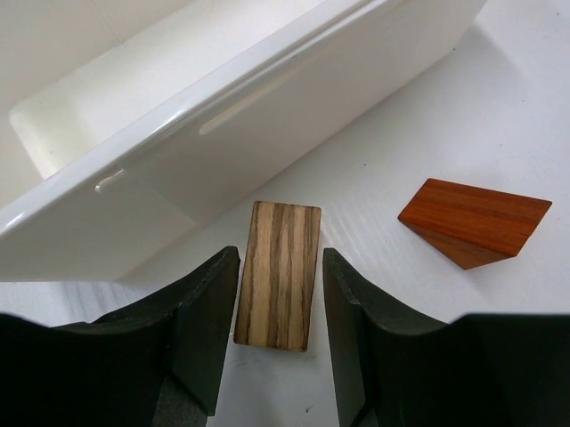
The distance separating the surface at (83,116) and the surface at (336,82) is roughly 6 inches.
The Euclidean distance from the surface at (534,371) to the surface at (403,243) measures 6 inches.
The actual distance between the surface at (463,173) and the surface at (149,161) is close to 6 inches.
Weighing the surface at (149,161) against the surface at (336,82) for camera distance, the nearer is the surface at (149,161).
